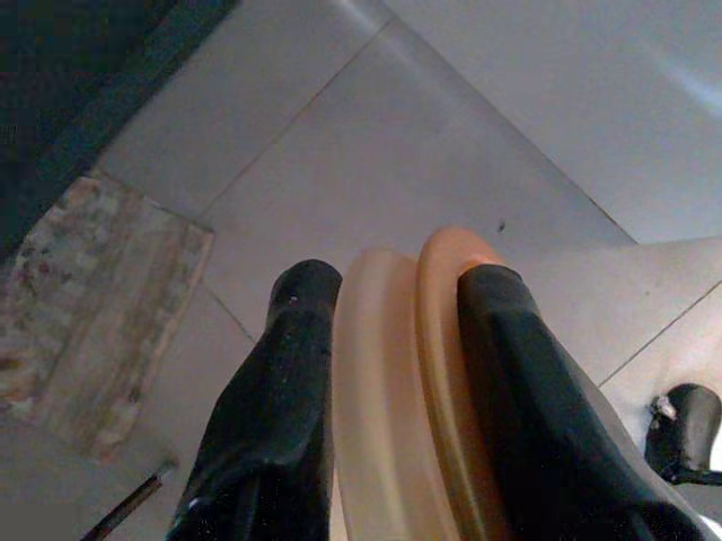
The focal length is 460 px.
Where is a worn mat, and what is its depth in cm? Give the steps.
Position in the image: (91, 306)
Endpoints: (36, 423), (136, 190)
Apparent size = sqrt((136 - 36)^2 + (423 - 190)^2) = 254 px
True size ≈ 41.6 cm
Distance from the camera = focal length * true size / apparent size = 460 * 41.6 / 254 = 75.3 cm
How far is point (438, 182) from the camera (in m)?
0.657
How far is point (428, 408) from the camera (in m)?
0.067
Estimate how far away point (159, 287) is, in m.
0.720
